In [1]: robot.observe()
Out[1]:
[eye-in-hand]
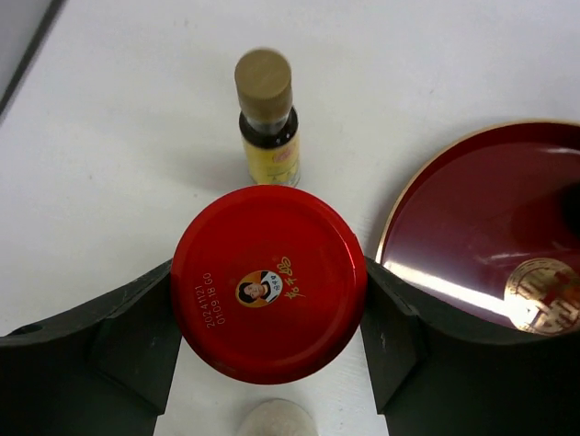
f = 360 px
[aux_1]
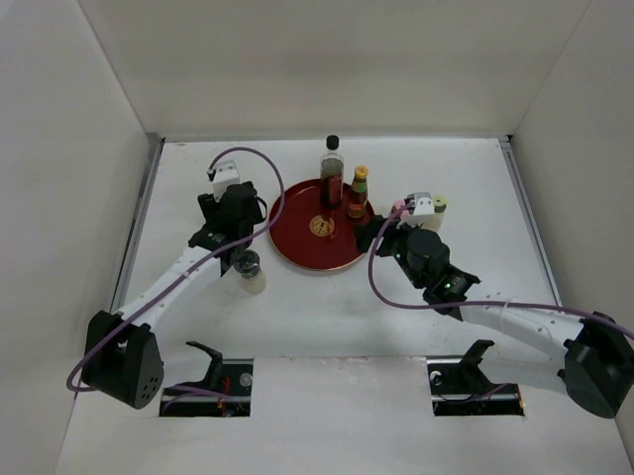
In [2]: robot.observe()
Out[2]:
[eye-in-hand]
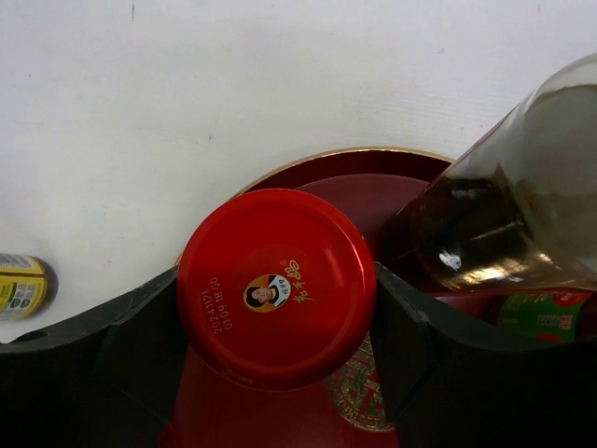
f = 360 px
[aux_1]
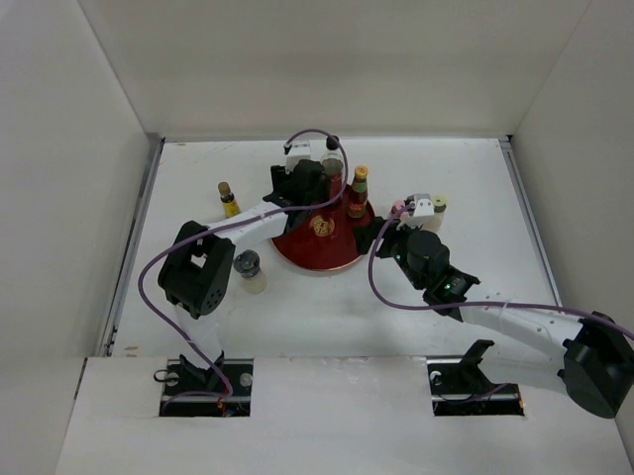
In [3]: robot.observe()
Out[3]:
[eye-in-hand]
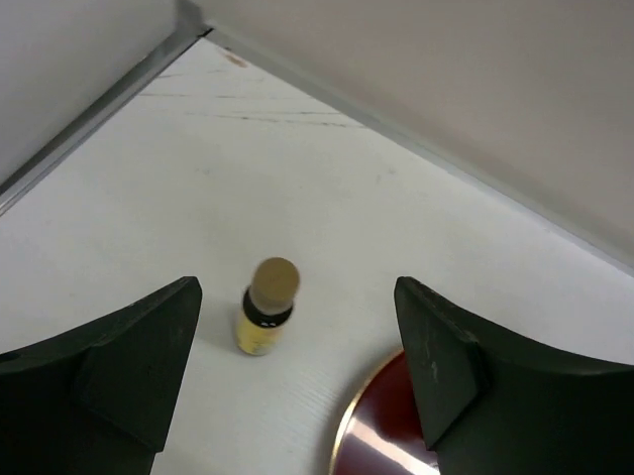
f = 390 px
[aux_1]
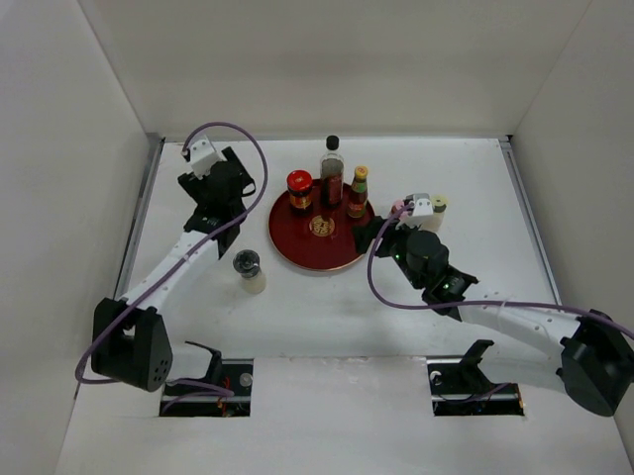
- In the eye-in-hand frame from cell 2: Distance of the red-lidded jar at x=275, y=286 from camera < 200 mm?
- Yes.
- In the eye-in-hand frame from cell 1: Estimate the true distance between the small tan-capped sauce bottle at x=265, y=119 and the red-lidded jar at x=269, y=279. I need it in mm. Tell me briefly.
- Around 103 mm, point to point.
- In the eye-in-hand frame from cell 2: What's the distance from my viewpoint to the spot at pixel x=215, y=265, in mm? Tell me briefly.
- It's roughly 117 mm from the lens.
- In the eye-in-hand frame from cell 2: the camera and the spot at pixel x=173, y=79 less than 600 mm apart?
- Yes.
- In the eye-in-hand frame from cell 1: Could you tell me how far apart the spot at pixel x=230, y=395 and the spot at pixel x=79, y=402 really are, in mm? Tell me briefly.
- Looks like 238 mm.
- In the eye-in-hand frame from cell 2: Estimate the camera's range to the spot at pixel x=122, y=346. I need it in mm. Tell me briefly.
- That's 84 mm.
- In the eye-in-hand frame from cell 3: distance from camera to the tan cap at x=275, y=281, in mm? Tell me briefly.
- It's 232 mm away.
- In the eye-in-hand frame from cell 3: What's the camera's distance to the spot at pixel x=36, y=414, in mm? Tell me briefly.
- 60 mm from the camera.
